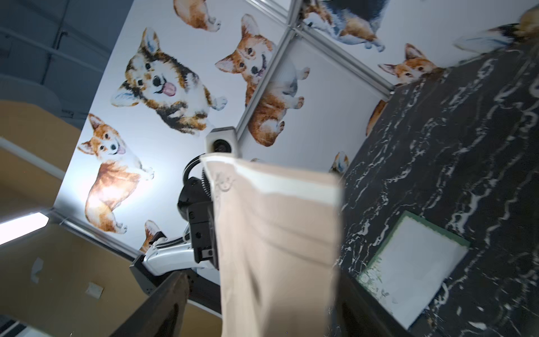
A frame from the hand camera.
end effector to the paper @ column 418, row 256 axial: 16.0 centimetres.
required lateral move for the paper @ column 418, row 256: Right.
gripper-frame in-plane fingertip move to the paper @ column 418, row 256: Right by 25.9 centimetres, down by 17.1 centimetres.
